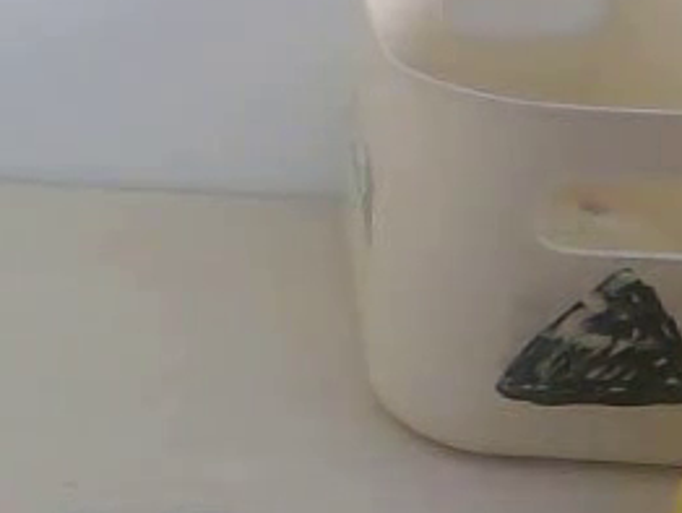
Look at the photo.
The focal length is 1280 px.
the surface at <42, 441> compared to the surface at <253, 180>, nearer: the surface at <42, 441>
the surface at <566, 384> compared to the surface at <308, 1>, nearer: the surface at <566, 384>
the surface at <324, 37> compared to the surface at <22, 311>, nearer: the surface at <22, 311>
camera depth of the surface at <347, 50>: 663 mm
